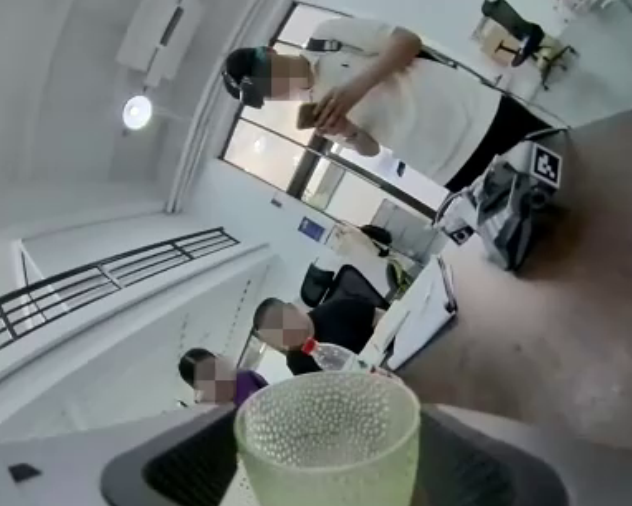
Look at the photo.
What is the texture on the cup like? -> It is covered in small raised bumps or dots.
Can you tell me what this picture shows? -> A sideways view from a gripper shows a pale green cup up close, with a person in a white T-shirt holding a phone and two other people farther back in a bright room.
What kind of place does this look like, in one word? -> Office
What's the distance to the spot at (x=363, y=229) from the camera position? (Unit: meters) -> roughly 3.6 meters
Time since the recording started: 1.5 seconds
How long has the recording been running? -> 1.5 seconds
